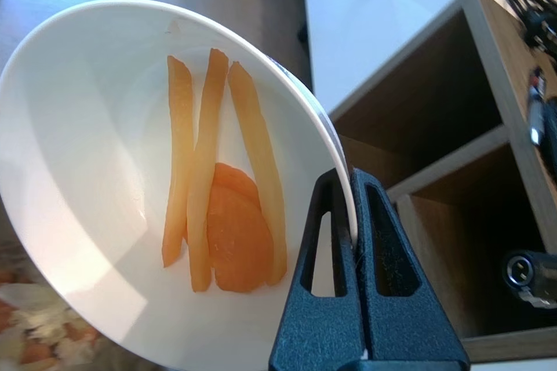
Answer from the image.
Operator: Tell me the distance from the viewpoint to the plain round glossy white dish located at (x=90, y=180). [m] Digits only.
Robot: 0.140
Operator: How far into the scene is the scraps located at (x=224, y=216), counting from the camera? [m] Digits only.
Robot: 0.145
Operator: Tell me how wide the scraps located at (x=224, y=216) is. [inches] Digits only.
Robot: 1.0
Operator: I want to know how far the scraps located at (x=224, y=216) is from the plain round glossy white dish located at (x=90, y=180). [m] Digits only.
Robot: 0.052
